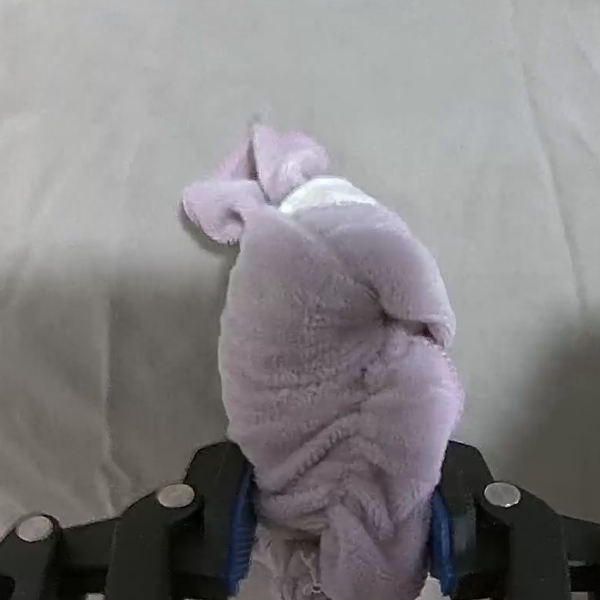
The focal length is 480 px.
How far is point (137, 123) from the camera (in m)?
0.162
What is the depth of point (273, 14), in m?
0.161
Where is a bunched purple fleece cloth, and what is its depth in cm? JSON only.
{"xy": [334, 341], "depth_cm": 8.7}
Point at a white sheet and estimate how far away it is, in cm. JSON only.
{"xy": [15, 140], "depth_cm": 15.9}
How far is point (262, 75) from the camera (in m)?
0.163
